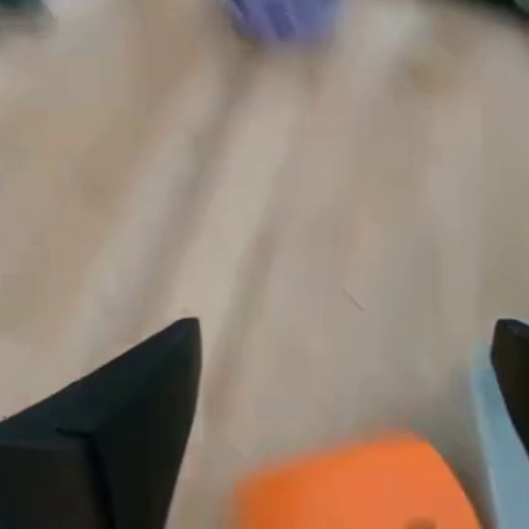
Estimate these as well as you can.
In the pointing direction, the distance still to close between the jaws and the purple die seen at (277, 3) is 32 cm.
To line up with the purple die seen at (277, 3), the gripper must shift left.
